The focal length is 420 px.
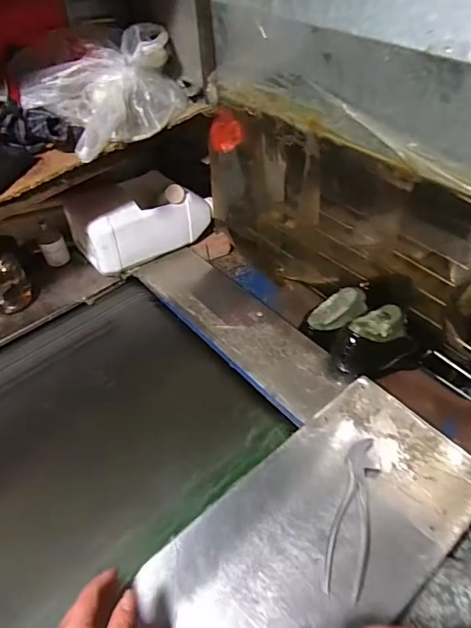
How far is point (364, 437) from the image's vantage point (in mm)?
596

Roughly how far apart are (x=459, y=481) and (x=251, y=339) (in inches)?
14.38

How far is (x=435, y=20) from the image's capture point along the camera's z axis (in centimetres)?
44.0

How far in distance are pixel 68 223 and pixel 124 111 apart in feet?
1.106

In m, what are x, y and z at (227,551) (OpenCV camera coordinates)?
(-0.010, 0.286, 0.511)

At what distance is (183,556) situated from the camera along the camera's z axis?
504 mm

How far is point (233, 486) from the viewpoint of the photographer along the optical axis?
0.563 m

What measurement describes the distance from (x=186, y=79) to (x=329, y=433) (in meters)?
0.679

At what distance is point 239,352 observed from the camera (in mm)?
718

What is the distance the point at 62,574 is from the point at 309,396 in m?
0.407

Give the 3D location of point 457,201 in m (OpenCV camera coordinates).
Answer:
(0.279, -0.141, 0.534)

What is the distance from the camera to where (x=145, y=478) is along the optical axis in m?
0.623

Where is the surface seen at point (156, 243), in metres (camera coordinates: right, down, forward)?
(-0.162, -0.144, 0.866)

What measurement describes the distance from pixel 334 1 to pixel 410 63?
0.129 meters

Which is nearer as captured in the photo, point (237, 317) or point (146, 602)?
point (146, 602)

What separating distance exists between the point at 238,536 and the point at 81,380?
0.371 meters

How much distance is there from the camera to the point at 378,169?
1.932ft

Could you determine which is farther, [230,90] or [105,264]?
[105,264]

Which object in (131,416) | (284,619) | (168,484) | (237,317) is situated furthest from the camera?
(237,317)

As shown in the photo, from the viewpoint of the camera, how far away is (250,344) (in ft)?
2.396

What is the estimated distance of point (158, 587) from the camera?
481 mm

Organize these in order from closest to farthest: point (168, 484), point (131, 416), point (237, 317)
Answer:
point (168, 484), point (131, 416), point (237, 317)

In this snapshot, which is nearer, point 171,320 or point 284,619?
point 284,619
